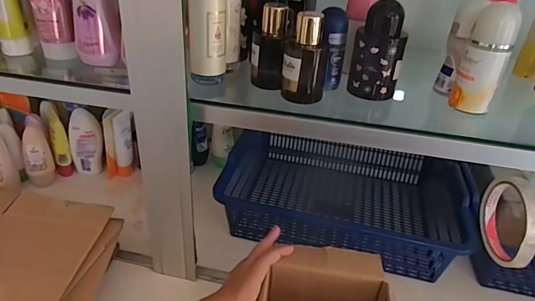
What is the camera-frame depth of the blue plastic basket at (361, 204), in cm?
64.6
